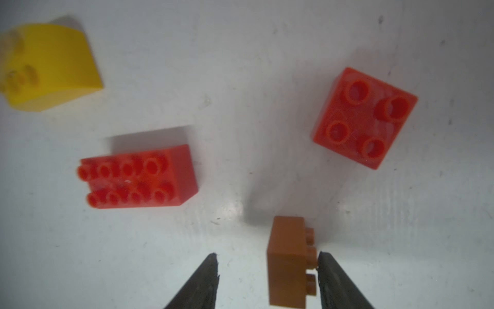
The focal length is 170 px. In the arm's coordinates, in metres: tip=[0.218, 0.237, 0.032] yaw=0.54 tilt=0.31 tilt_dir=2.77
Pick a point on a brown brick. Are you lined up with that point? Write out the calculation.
Brown brick: pixel (287, 263)
Spot straight below the gripper: (264, 259)
Offset right in the picture ~ 0.013 m
Offset up in the picture ~ 0.008 m (measured in the arm's xy plane; from this camera angle, the point appears below the landing spot)
Picture right, in the arm's axes = (cos(yaw), sin(yaw)) = (cos(0.54), sin(0.54)) = (0.858, 0.514)
Picture up, in the arm's axes = (-sin(yaw), cos(yaw)) = (-0.514, 0.858)
Move = offset right * picture right + offset up * picture up = 0.013 * (0.858, 0.514) + 0.008 * (-0.514, 0.858) = (0.007, 0.014) m
Goal = tip + move = (0.218, 0.237) + (0.007, 0.014) = (0.225, 0.251) m
Length of the move = sqrt(0.007**2 + 0.014**2) = 0.016 m
Lined up (within 0.02 m)? 0.016 < 0.02, so yes
